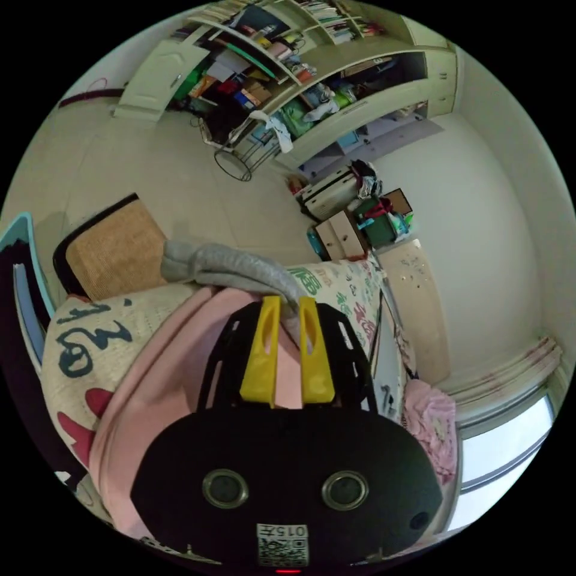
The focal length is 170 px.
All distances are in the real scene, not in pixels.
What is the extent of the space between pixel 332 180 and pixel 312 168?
83.9 centimetres

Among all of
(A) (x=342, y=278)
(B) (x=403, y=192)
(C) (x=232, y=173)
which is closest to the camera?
(A) (x=342, y=278)

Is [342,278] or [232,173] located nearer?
[342,278]

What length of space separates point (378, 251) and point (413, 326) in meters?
1.143

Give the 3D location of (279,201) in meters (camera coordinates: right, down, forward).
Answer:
(-0.112, -1.027, 1.727)

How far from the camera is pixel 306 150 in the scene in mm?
1722

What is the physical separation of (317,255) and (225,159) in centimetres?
142.9

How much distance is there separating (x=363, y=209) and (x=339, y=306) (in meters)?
1.724

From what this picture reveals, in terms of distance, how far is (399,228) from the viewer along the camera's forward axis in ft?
5.471

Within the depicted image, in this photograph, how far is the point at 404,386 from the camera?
130.6 cm

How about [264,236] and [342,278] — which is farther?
[264,236]

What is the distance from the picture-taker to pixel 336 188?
1.787m

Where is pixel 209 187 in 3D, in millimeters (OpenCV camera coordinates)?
(-592, -778, 1011)

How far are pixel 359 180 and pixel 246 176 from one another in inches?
50.29

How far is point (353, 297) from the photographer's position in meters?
0.795

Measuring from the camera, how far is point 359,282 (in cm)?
101.1

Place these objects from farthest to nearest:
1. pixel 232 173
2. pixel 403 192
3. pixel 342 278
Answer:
pixel 403 192, pixel 232 173, pixel 342 278

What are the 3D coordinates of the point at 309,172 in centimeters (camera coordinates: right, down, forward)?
(32.3, -201.5, 237.8)

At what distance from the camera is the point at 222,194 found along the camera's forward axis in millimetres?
1093

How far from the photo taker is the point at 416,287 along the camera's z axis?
1.863 meters

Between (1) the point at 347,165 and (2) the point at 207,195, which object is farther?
(1) the point at 347,165

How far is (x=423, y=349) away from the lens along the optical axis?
1868 millimetres

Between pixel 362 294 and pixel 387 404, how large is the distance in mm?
622
